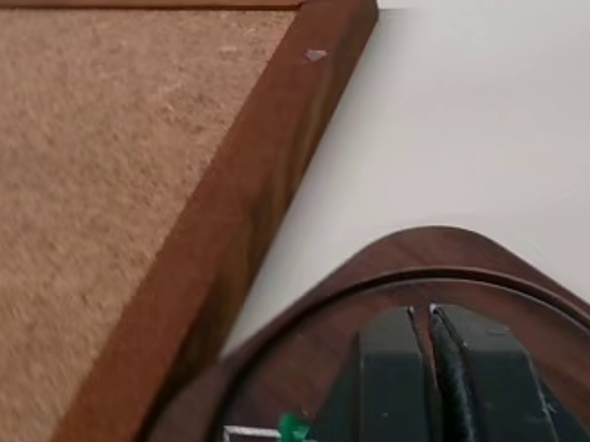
[request] Given 130 millimeters, is the spot at [285, 264] nearer the camera than that?
[reply] No
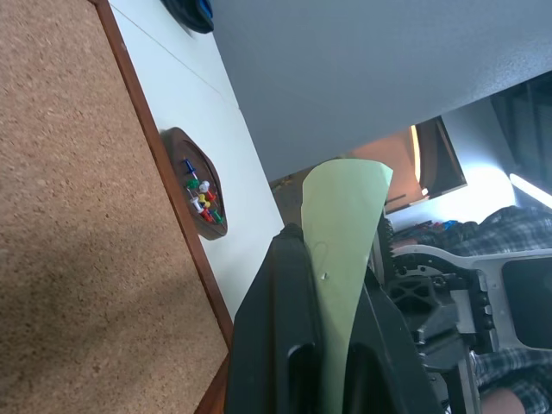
[request] Given 1600 millimeters, is the spot at [393, 125] nearer the camera than that?
[reply] Yes
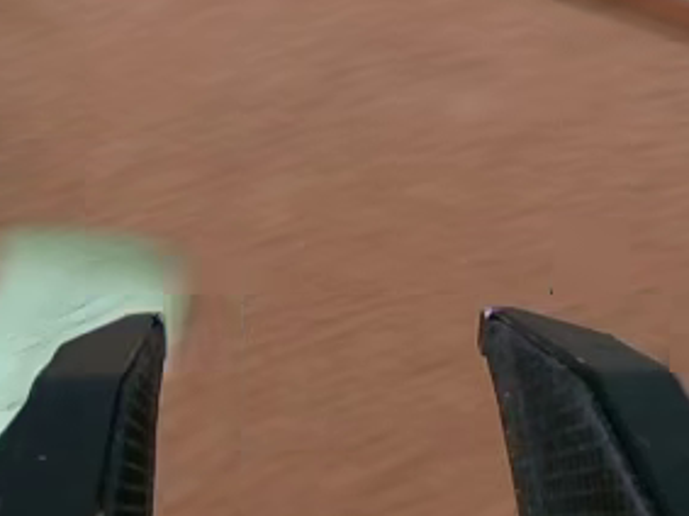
[request] Given 450 millimeters, is the spot at [188, 174] nearer the camera than that?
[reply] Yes
